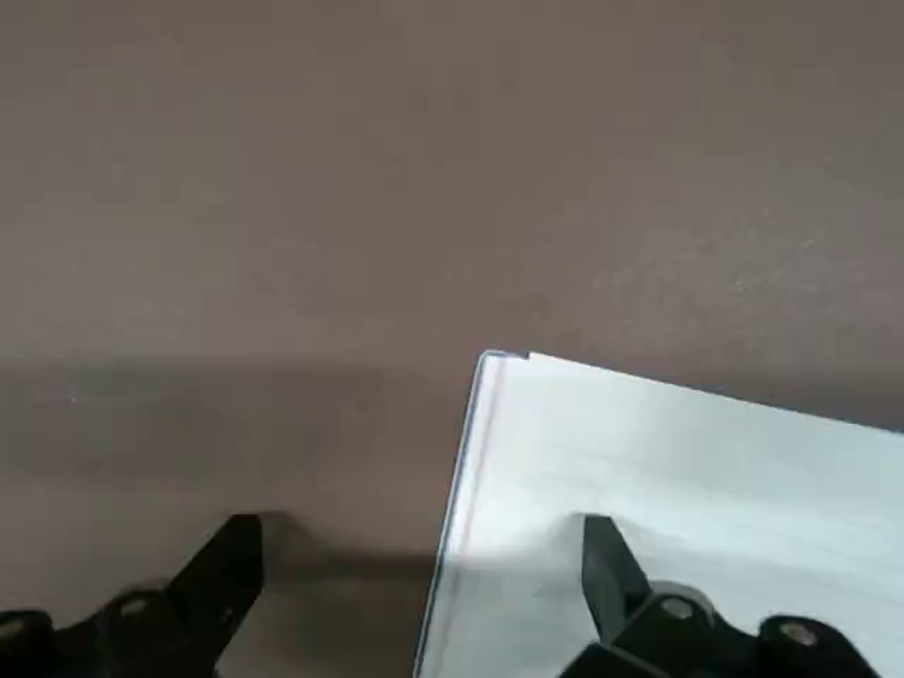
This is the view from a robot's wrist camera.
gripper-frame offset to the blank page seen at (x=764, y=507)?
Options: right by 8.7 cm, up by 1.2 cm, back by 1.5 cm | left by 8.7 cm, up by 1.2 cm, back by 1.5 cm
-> right by 8.7 cm, up by 1.2 cm, back by 1.5 cm
